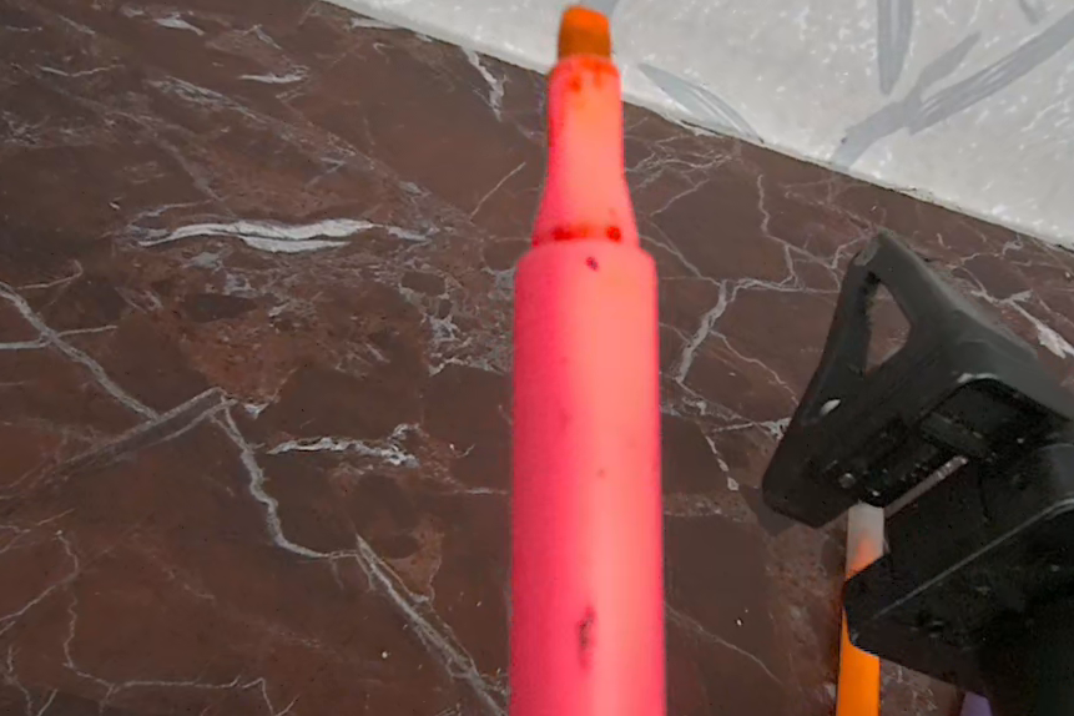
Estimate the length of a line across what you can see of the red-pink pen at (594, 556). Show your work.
Physical size ≈ 1.4 cm
Opposite edges: (512, 556), (660, 556)
Apparent size = 660 - 512 = 148 px
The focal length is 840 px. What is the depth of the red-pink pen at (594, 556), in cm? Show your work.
Distance from the camera = focal length · physical size / apparent size = 840 · 1.4 / 148 = 7.9 cm
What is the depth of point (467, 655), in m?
0.296
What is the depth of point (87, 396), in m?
0.310
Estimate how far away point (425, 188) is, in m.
0.433
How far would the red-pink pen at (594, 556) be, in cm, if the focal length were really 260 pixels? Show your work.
Distance from the camera = focal length · physical size / apparent size = 260 · 1.4 / 148 = 2.5 cm
